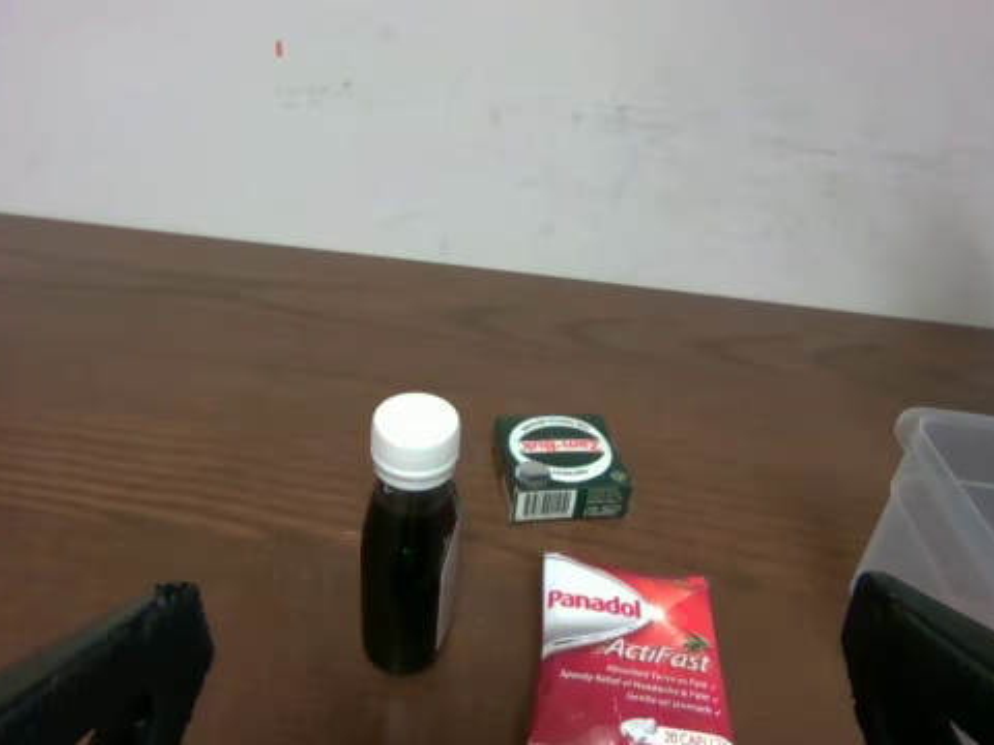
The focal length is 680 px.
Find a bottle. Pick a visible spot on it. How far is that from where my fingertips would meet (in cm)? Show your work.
Where the fingertips would meet: pixel (503, 612), depth: about 9.5 cm
Bottle: pixel (411, 526), depth: about 22.9 cm
Forward = object depth - fingertip depth = 22.9 - 9.5 = 13.4 cm
Right of the fingertips: about -3.3 cm
Down from the fingertips: about 1.8 cm
Total distance = sqrt(forward^2 + right^2 + down^2) = sqrt(13.4^2 + (-3.3)^2 + 1.8^2) = 13.9 cm
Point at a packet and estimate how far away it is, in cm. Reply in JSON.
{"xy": [632, 690], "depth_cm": 23.4}
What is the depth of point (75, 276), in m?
0.531
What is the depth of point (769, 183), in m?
0.555
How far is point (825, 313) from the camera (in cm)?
61.0
